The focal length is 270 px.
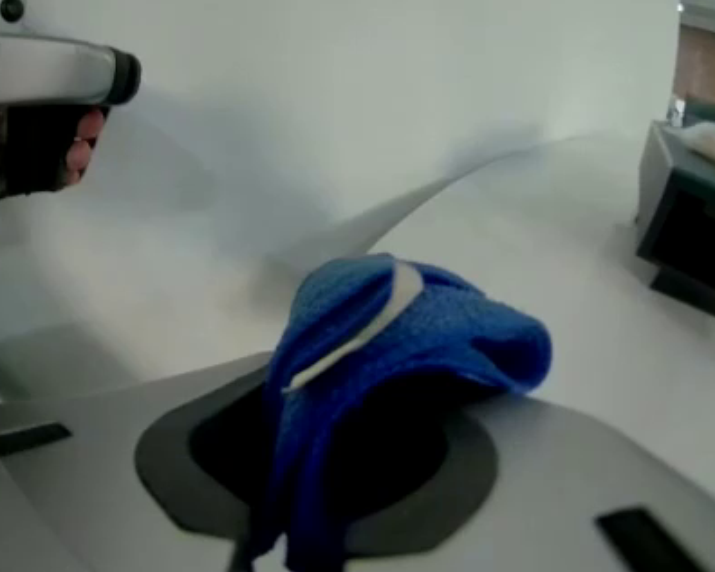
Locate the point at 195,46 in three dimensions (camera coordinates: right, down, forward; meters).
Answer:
(-0.130, -0.189, 0.142)

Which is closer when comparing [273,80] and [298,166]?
[273,80]

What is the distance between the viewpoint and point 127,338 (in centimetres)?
29.4

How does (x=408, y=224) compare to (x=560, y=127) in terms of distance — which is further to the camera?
(x=560, y=127)

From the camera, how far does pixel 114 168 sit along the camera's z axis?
173mm

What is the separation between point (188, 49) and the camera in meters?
0.141

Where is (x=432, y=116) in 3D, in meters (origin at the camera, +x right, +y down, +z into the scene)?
(0.098, -0.202, 0.290)

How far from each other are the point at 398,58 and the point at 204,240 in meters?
0.289

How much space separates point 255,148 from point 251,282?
0.166m

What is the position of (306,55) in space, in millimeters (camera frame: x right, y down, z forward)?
(-43, -207, 188)

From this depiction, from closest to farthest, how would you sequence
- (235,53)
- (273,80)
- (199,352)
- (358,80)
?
1. (235,53)
2. (273,80)
3. (358,80)
4. (199,352)

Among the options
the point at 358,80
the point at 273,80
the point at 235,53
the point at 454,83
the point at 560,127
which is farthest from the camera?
the point at 560,127

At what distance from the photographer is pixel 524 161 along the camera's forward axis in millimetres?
375

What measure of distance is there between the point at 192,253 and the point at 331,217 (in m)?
0.166

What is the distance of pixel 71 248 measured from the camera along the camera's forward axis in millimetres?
193

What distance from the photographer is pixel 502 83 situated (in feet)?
1.000

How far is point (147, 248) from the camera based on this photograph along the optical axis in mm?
235

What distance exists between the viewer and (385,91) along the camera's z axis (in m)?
0.245

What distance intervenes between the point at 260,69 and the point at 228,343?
13.95 inches

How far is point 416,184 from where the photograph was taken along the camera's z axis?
0.346 m

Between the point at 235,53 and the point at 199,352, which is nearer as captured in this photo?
the point at 235,53

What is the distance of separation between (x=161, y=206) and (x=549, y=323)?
34.7 cm

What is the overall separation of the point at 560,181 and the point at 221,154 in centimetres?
43.6
